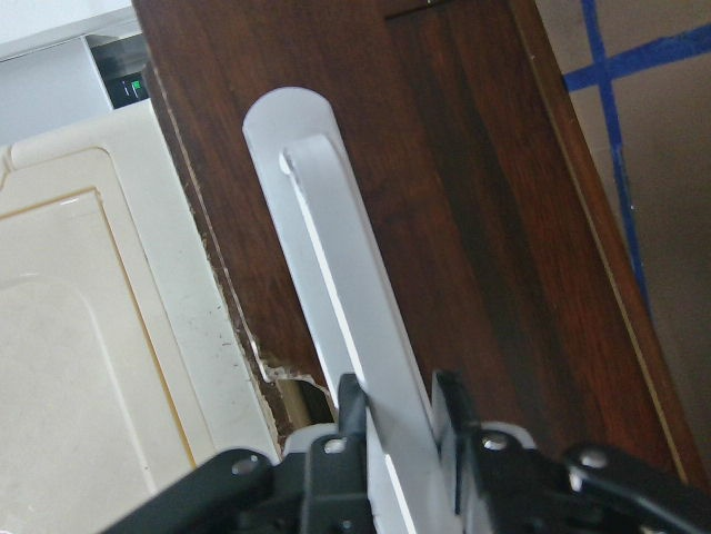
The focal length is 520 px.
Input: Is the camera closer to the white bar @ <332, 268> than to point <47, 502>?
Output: Yes.
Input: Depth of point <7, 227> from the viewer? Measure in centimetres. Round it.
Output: 25
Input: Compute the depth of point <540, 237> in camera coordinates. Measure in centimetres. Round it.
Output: 27
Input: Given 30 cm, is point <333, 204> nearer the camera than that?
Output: Yes.
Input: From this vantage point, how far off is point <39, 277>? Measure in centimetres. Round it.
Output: 25
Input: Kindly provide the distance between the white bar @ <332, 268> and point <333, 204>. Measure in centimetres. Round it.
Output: 2
